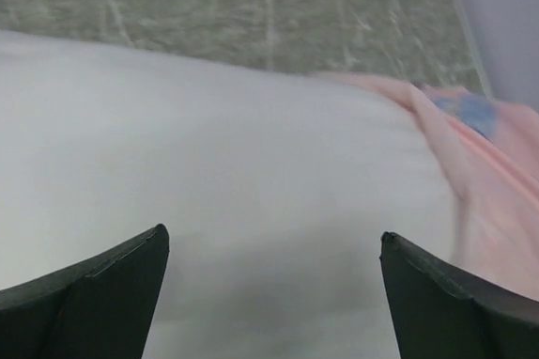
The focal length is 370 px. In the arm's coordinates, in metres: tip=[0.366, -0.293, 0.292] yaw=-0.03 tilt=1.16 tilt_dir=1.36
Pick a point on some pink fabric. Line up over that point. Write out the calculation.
Pink fabric: pixel (518, 170)
Where the gripper would land: (186, 264)
Gap right in the image ≈ 0.186 m
Gap up in the image ≈ 0.060 m
Image right, in the arm's axes = (cos(yaw), sin(yaw)) = (cos(-0.03), sin(-0.03)) = (1.000, -0.030)
Image up, in the arm's axes = (-sin(yaw), cos(yaw)) = (0.030, 1.000)
Move = gap right · image right + gap up · image up = 0.186 · (1.000, -0.030) + 0.060 · (0.030, 1.000) = (0.188, 0.054) m
Goal = tip + move = (0.366, -0.293) + (0.188, 0.054) = (0.554, -0.239) m
Distance to move = √(0.188² + 0.054²) = 0.196 m
Lined up before moving (within 0.02 m)? 0.196 ≥ 0.02, so no
